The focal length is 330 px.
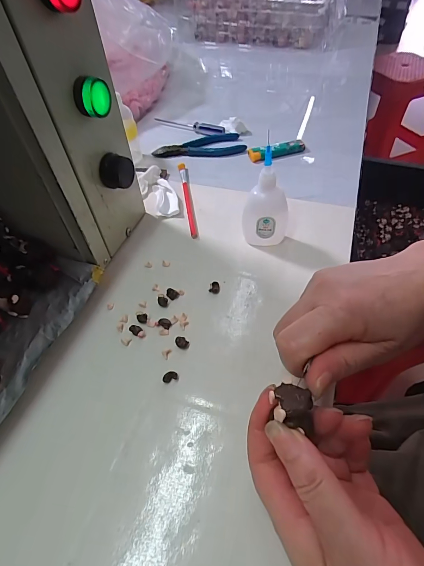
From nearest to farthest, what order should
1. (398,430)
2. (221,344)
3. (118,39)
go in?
(221,344) → (398,430) → (118,39)

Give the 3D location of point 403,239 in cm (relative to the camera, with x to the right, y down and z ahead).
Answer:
(42.2, -9.5, 72.1)

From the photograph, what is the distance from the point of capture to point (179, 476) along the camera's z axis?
21.7 cm

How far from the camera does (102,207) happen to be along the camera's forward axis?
1.038 feet

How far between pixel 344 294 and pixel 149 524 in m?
0.184

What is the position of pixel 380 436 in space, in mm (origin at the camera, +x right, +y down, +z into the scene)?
(175, 159, 340)

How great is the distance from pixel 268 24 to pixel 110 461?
0.804 meters

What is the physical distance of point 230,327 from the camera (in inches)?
11.33

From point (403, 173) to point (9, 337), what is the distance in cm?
84.4

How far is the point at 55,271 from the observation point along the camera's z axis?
301 millimetres

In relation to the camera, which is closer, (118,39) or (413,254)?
(413,254)

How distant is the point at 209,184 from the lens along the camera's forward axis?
0.427m

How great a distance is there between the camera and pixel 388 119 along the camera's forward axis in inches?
54.15

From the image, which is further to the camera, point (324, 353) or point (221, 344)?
point (221, 344)

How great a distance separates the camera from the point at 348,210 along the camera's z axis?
37.5 centimetres

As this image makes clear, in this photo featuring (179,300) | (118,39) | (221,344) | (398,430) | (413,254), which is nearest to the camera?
(413,254)

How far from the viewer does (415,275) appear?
20.8 cm

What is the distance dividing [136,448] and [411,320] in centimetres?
19.8

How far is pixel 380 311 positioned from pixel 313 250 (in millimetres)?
156

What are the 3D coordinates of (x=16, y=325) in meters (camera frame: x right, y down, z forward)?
(-0.169, 0.037, 0.288)

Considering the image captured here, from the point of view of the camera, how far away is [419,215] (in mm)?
767

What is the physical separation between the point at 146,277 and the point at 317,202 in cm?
21.8

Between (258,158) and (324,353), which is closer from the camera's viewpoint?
(324,353)
